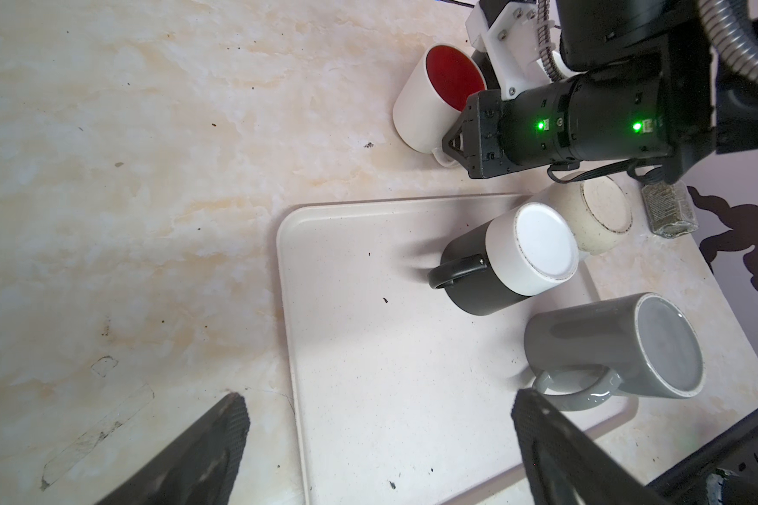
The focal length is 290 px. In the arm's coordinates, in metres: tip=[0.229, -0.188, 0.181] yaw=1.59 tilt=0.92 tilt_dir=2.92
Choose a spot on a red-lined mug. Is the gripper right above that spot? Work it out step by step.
Red-lined mug: pixel (418, 112)
Spot straight below the gripper: (316, 395)
Offset right in the picture ~ 0.085 m
Offset up in the picture ~ 0.267 m
Picture right, in the arm's axes = (cos(yaw), sin(yaw)) = (cos(1.59), sin(1.59)) = (-0.019, 1.000)
Picture up, in the arm's axes = (-sin(yaw), cos(yaw)) = (-1.000, -0.019)
Move = offset right * picture right + offset up * picture up = 0.085 * (-0.019, 1.000) + 0.267 * (-1.000, -0.019) = (-0.269, 0.080) m
Goal = tip + move = (0.229, -0.188) + (-0.269, 0.080) = (-0.040, -0.108) m
Distance to move = sqrt((-0.269)**2 + 0.080**2) = 0.281 m
Lined up (within 0.02 m)? 0.281 >= 0.02, so no
